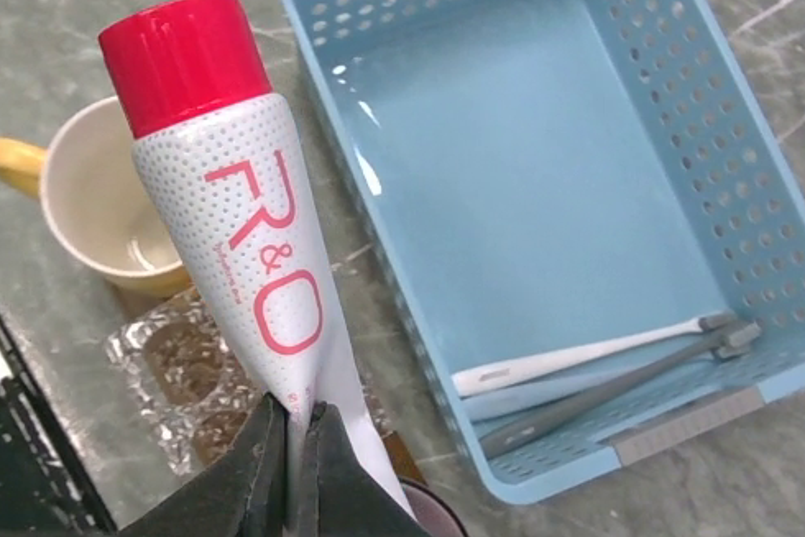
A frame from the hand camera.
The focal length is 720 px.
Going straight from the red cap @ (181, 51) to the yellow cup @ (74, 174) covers 22 cm.
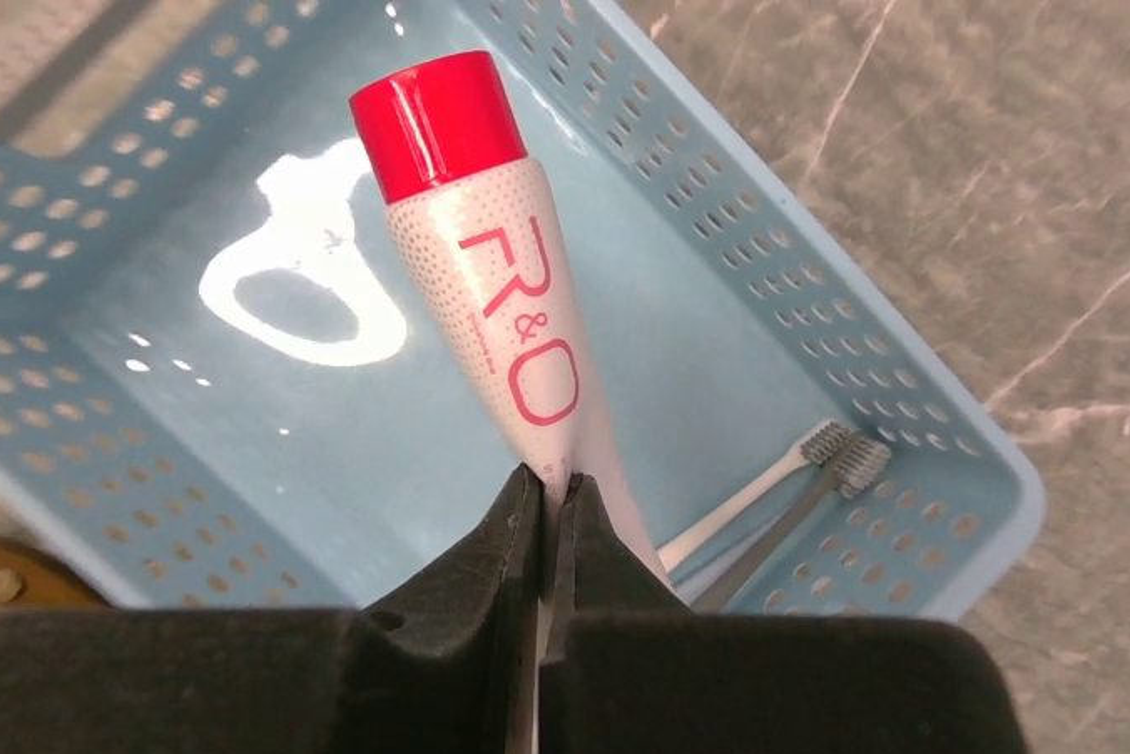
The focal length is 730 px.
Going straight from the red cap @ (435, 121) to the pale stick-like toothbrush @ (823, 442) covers 21 cm.
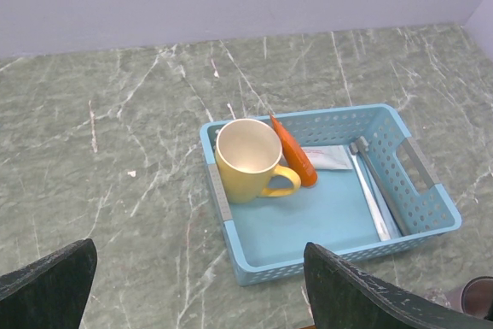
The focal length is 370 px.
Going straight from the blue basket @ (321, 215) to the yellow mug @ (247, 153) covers 15 cm.
